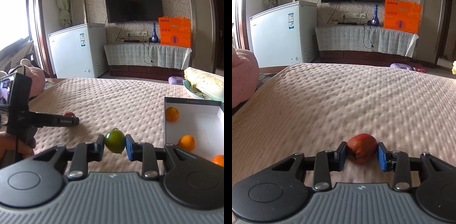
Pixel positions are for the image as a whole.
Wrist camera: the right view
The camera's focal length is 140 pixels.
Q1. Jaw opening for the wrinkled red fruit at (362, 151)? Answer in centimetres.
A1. 3.4 centimetres.

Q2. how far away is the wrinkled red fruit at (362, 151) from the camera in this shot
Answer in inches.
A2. 5.2 inches.

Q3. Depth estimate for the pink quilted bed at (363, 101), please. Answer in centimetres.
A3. 25.0 centimetres.

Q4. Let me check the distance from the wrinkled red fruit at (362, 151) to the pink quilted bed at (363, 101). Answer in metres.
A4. 0.132 metres.

